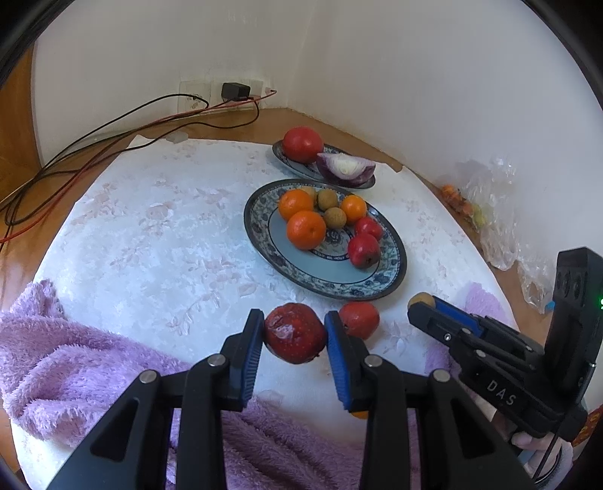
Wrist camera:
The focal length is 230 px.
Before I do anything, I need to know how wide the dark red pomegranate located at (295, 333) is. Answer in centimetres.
About 2.9 cm.
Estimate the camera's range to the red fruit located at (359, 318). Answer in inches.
Close to 6.0 in.
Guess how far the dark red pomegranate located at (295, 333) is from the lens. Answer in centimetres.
The camera is 10.3 cm from the dark red pomegranate located at (295, 333).
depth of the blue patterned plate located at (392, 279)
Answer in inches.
Roughly 8.1 in from the viewpoint.
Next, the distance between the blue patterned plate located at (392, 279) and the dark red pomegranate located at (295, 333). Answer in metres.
Roughly 0.142 m.
